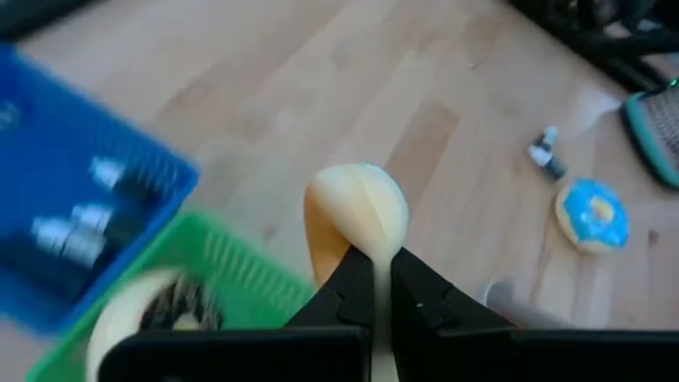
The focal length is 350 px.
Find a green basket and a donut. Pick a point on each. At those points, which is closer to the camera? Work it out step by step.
Green basket: pixel (262, 295), depth ≈ 24.2 cm
Donut: pixel (592, 219), depth ≈ 35.8 cm
Depths: 24.2 < 35.8
Closer: green basket
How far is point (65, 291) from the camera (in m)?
0.205
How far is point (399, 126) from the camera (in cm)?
36.4
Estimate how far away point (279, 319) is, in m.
0.248
